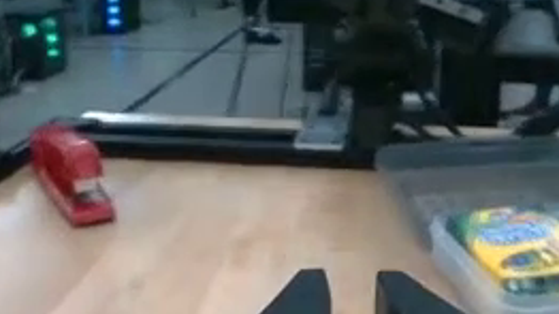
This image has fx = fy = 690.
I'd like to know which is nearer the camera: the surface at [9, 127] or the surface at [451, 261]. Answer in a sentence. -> The surface at [451, 261] is nearer the lens.
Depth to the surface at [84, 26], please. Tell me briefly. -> 206.6 inches or so.
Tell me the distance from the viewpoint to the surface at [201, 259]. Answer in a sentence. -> It's 20.4 inches away.
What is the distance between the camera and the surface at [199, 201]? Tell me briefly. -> 24.7 inches.
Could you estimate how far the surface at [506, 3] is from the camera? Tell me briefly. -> 20.8 inches or so.
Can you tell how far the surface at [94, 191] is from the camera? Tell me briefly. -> Around 23.7 inches.
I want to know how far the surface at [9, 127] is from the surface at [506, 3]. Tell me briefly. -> Just about 131.5 inches.
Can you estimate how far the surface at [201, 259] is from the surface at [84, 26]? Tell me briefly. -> Roughly 198.6 inches.
